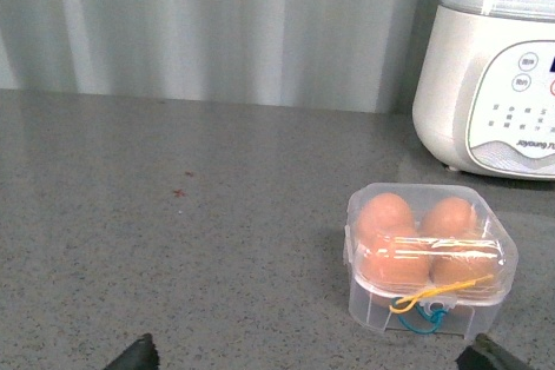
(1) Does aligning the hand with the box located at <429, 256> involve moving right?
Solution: yes
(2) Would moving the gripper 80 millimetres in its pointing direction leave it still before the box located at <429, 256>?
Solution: yes
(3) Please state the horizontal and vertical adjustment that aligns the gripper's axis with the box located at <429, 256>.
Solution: 90 millimetres to the right and 74 millimetres down
